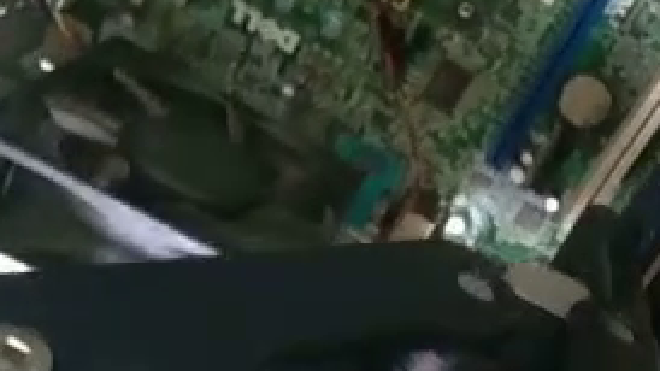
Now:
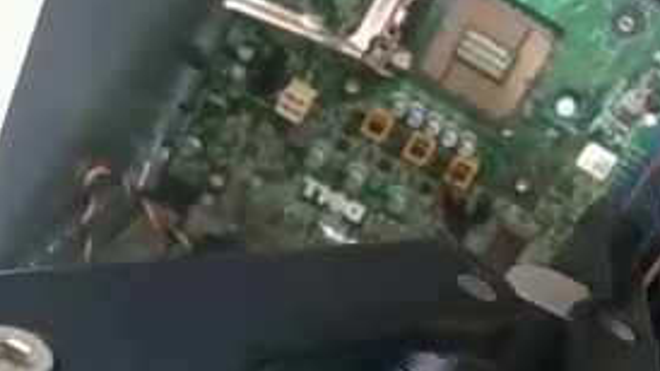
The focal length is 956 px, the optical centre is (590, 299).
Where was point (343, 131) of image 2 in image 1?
out of view
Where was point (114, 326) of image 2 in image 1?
on the gripper
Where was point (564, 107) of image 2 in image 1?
out of view
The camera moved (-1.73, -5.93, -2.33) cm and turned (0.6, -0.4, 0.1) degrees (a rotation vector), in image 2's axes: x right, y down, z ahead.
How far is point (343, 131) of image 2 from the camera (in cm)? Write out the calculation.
Same point in image 1: out of view, so can't triangulate
Estimated depth ≈ 37.1 cm
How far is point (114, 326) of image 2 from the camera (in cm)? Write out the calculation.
Same point in image 1: it moves with the camera, so can't triangulate
Estimated depth ≈ 7.9 cm
